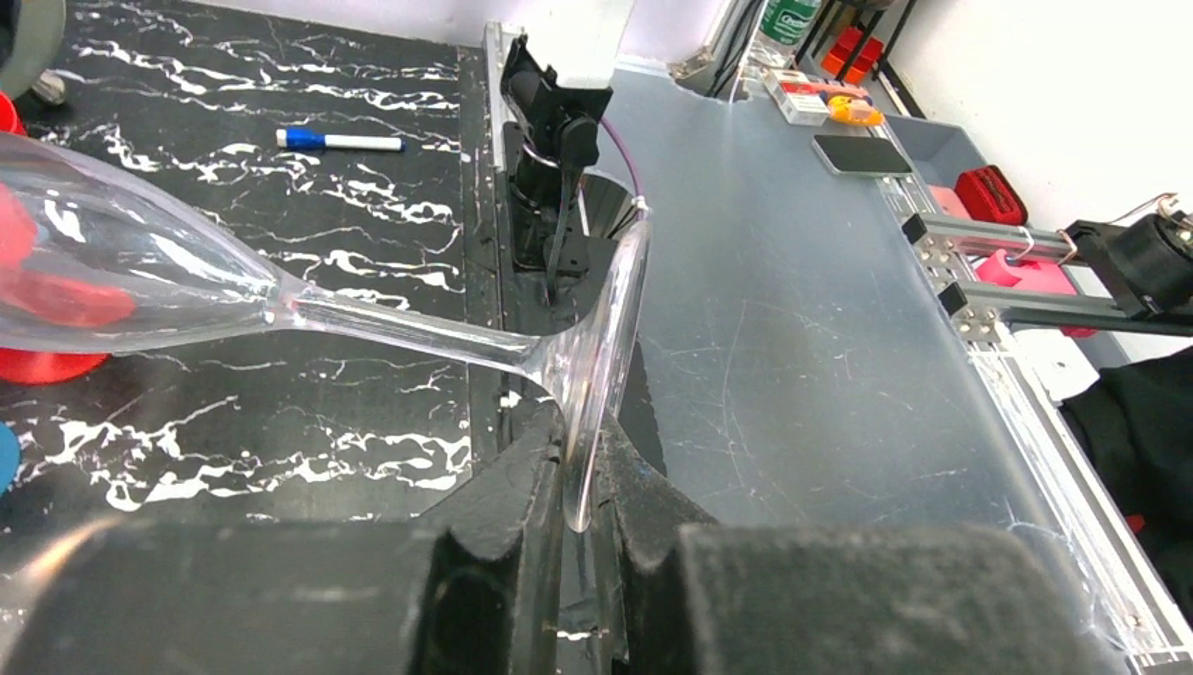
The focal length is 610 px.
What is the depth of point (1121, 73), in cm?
187.5
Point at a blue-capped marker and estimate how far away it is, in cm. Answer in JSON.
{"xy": [296, 139], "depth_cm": 54.1}
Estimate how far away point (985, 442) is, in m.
0.592
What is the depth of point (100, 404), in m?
0.382
